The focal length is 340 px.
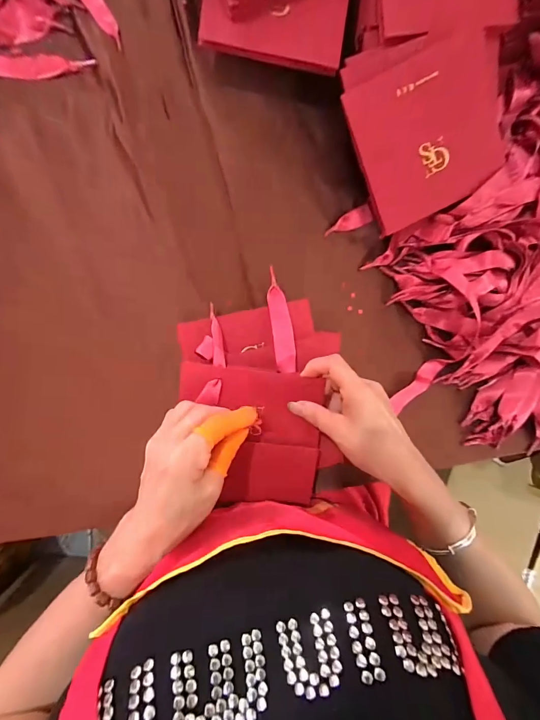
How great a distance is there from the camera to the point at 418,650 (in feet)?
0.542

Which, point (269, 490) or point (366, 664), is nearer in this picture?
point (366, 664)

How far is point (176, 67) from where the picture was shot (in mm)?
366

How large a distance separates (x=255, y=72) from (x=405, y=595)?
19.52 inches

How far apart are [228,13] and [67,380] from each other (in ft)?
2.935

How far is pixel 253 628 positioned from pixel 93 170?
42.3 centimetres

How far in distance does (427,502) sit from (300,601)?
0.488ft

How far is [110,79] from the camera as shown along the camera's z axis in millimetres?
358

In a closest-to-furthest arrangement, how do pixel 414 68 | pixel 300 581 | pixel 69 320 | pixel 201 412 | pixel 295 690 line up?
1. pixel 295 690
2. pixel 300 581
3. pixel 201 412
4. pixel 414 68
5. pixel 69 320

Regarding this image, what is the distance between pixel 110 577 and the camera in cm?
25.6

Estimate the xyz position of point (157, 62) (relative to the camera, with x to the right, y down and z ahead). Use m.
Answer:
(-0.119, -0.314, 0.364)

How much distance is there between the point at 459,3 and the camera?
0.321 metres

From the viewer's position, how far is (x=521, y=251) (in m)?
0.353

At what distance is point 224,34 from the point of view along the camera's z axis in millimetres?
331

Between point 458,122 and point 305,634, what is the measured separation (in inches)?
17.65

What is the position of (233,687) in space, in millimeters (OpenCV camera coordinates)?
(-17, 155, 163)

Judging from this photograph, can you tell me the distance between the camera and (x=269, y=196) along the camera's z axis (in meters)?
0.393

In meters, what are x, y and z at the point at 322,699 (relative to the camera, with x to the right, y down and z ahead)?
(0.024, 0.154, 0.156)

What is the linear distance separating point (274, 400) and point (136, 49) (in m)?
0.395

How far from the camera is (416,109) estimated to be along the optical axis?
13.19 inches

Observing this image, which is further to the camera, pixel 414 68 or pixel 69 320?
pixel 69 320

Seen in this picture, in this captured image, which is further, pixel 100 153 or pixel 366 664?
pixel 100 153

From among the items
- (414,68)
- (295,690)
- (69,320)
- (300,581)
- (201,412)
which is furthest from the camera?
(69,320)
